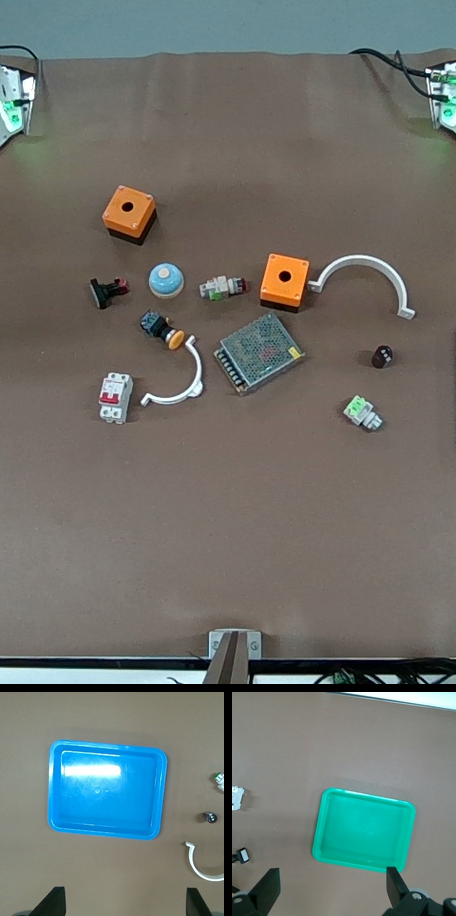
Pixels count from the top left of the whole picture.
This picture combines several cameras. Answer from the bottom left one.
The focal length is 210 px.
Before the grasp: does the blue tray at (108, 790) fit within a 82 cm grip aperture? Yes
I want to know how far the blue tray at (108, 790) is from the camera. About 618 mm from the camera.
